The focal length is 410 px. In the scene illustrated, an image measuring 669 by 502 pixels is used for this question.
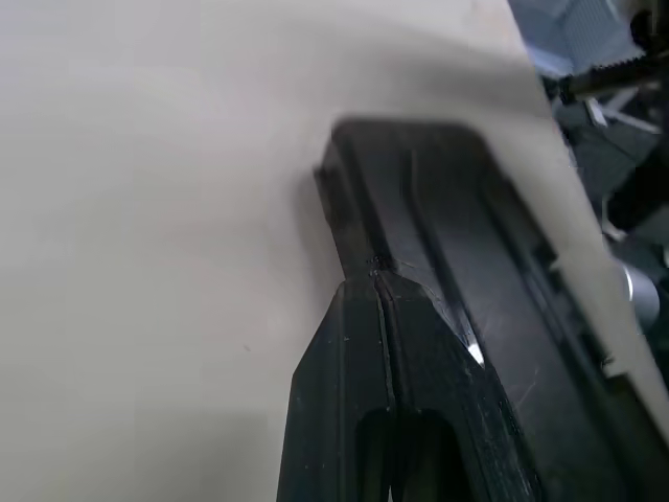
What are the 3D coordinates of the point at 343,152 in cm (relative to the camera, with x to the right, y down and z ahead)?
(0.3, -3.9, 16.2)

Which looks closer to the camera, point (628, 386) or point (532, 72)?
point (628, 386)

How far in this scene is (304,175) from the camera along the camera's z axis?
18.5 centimetres

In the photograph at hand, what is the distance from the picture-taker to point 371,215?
0.482ft

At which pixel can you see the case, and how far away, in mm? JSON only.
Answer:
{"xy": [460, 261], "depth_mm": 147}

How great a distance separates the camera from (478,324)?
0.133m

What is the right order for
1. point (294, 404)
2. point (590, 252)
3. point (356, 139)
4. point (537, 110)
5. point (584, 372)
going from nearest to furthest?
point (294, 404), point (584, 372), point (356, 139), point (590, 252), point (537, 110)

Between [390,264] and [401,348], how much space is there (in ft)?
0.240

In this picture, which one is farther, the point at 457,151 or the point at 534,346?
the point at 457,151

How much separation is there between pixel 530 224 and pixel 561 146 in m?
0.126

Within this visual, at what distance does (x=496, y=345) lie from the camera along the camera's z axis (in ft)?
0.428

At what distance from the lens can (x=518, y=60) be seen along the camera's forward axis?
1.039 feet

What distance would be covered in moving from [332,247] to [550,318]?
0.084 meters

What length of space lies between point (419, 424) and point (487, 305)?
91mm

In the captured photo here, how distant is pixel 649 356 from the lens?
18.8 cm

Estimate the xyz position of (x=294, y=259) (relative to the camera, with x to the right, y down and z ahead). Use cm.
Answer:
(-1.6, 0.3, 16.0)

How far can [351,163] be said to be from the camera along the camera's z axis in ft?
0.521

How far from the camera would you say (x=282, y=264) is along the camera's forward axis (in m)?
0.157
